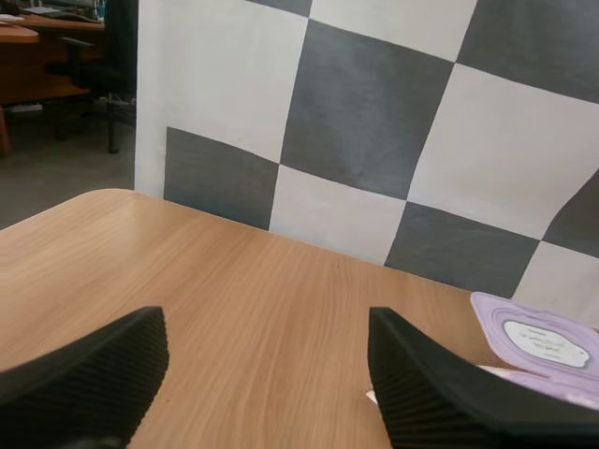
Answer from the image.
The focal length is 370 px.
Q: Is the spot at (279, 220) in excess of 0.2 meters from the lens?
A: Yes.
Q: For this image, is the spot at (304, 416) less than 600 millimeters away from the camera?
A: Yes.
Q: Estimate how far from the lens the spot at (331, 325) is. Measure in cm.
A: 33.8 centimeters or so.
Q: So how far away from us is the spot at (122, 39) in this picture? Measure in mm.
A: I'd say 2601 millimeters.
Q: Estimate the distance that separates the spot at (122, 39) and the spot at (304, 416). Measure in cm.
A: My estimate is 307.2 centimeters.
